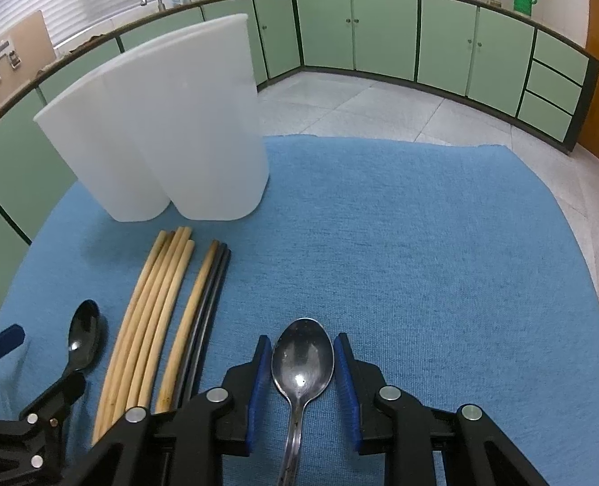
(1) Work out how far point x=428, y=171 is from the black spoon at x=85, y=339.
Solution: 26.9 centimetres
(2) Work out how far the steel spoon at x=302, y=361 is from the blue mat at x=437, y=258.
Solution: 9.5 centimetres
(3) Work out how far the white two-compartment holder at x=168, y=137 is from point x=279, y=299.
Solution: 10.3 centimetres
(4) Work out how far point x=514, y=297 is from point x=249, y=449.
Solution: 15.4 centimetres
(5) Work out how far point x=111, y=278 is from point x=221, y=358.
Solution: 11.0 centimetres
(6) Quick one: the blue mat at x=437, y=258 nearer the lens than the steel spoon at x=302, y=361? True or false?
Solution: false
(7) Report the depth value at the white two-compartment holder at x=168, y=137.
Solution: 12.4 centimetres
(8) Find how much deeper point x=428, y=171 is than point x=249, y=449 in this image.
Solution: 13.7 centimetres
